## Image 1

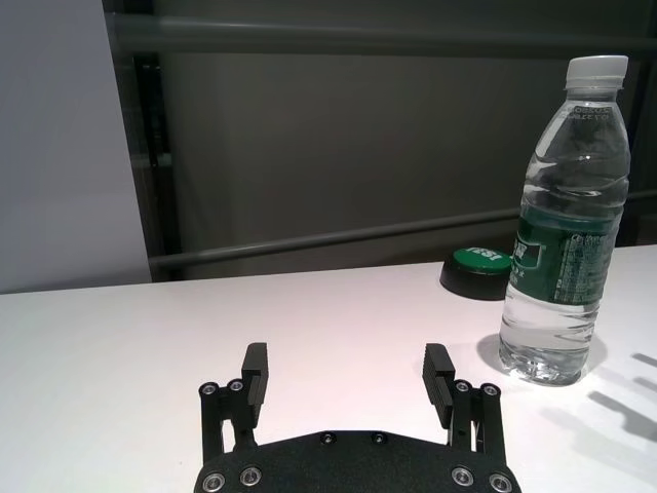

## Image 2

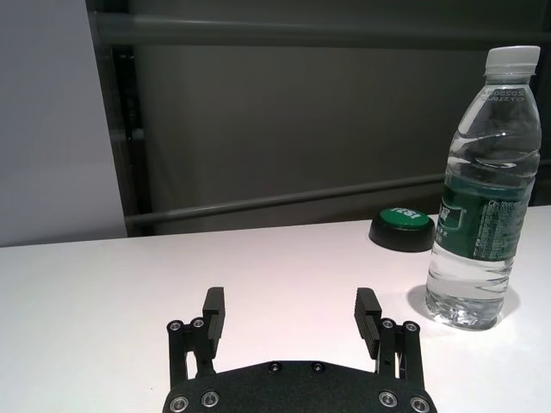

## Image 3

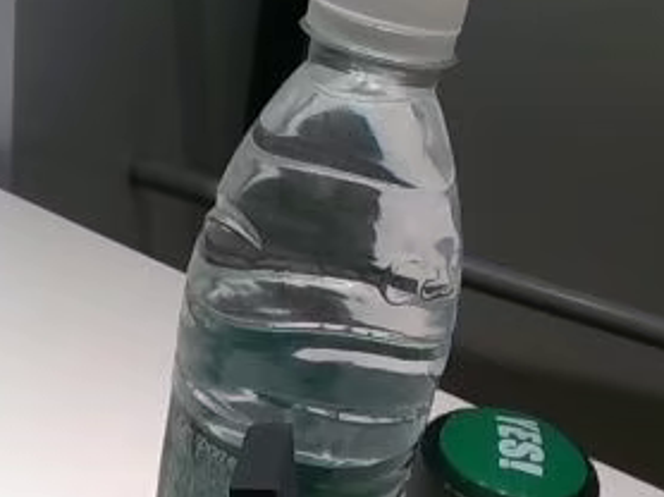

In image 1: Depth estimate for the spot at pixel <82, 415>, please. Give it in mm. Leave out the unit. 281
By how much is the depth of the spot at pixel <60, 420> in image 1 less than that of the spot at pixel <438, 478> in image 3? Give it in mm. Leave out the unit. 92
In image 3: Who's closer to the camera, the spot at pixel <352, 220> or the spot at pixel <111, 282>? spot at pixel <352, 220>
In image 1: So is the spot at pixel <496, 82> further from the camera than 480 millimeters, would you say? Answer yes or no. yes
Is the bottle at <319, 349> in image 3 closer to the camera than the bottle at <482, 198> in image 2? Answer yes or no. yes
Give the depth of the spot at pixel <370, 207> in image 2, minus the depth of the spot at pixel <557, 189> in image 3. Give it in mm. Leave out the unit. 212
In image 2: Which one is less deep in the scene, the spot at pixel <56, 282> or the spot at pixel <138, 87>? spot at pixel <56, 282>
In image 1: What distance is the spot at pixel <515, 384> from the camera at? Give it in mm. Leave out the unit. 304
